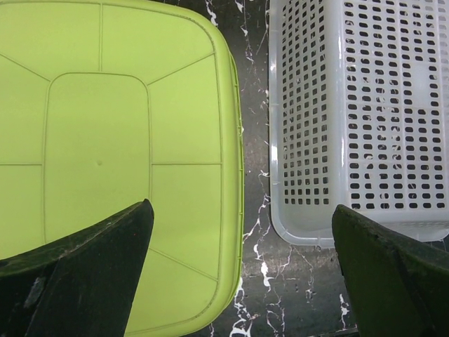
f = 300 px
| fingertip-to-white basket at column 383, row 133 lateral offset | right by 14 cm |
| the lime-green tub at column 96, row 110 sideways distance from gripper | left by 13 cm |
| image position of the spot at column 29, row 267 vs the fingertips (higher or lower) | lower |
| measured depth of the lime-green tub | 27 cm |
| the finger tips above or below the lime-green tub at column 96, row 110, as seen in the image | below |
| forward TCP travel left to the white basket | 14 cm |
